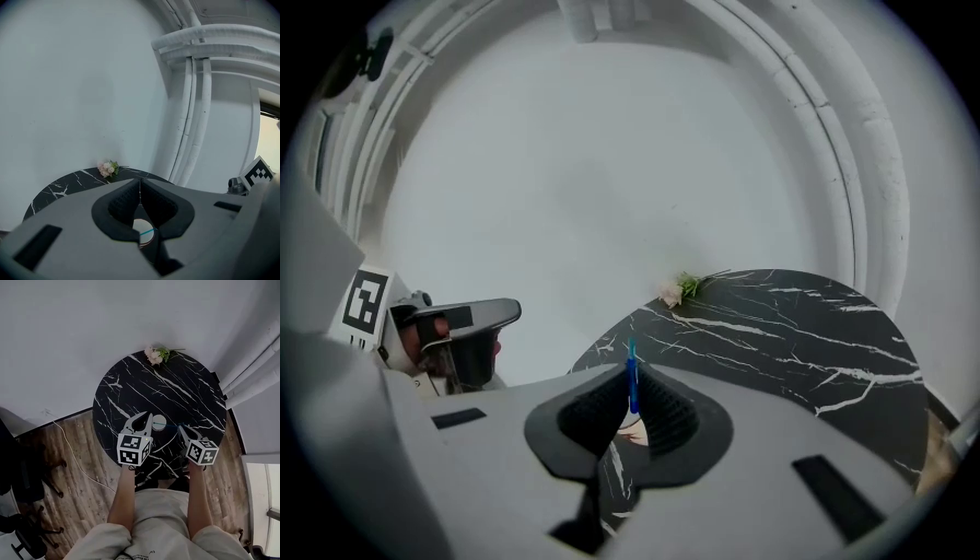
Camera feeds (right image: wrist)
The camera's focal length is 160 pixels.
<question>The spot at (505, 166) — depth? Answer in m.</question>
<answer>From where the picture was taken, the spot at (505, 166) is about 0.549 m away.</answer>
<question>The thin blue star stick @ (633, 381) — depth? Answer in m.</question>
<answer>From where the picture was taken, the thin blue star stick @ (633, 381) is about 0.100 m away.</answer>
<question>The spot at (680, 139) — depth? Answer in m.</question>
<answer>From where the picture was taken, the spot at (680, 139) is about 0.517 m away.</answer>
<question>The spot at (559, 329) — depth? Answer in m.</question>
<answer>From where the picture was taken, the spot at (559, 329) is about 0.772 m away.</answer>
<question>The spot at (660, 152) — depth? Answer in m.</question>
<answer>From where the picture was taken, the spot at (660, 152) is about 0.539 m away.</answer>
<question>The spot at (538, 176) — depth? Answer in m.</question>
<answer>From where the picture was taken, the spot at (538, 176) is about 0.569 m away.</answer>
